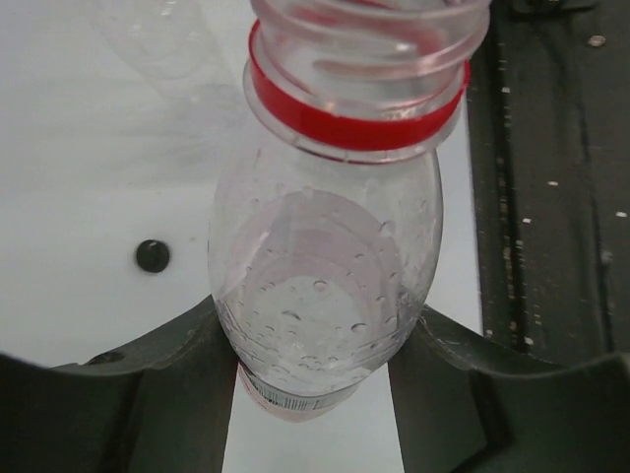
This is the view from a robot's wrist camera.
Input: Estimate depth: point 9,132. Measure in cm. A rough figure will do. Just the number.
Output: 40
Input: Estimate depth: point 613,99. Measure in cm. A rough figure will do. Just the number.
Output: 32
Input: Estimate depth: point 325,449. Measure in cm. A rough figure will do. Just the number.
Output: 31
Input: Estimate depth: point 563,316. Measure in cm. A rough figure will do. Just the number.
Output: 30
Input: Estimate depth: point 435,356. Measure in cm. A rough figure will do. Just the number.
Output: 8
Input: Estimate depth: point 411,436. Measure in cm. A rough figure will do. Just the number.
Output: 10
